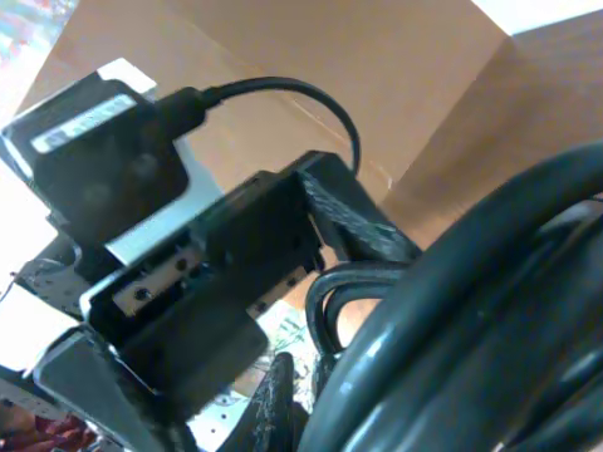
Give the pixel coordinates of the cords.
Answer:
(516, 301)

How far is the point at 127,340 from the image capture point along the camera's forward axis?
17.3cm

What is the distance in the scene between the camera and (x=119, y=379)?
13.2cm

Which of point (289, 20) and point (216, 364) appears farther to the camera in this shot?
point (289, 20)

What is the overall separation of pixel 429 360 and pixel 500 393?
0.039 ft

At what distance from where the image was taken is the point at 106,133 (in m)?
0.130

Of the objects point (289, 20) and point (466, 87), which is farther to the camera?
point (466, 87)

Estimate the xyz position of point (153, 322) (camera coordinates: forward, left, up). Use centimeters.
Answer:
(17.7, 6.4, -4.1)

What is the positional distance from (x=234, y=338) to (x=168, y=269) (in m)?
0.043

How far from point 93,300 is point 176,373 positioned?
0.047m

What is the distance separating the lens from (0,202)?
229.3cm

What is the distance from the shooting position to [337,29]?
2.819ft

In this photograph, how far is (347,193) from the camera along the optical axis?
16.4 cm

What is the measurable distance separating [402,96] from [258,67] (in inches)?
12.75

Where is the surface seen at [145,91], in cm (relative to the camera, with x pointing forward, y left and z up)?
(13.9, 5.3, 4.6)

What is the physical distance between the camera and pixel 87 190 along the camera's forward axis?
136mm

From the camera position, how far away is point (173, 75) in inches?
33.77

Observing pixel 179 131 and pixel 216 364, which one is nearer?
pixel 179 131
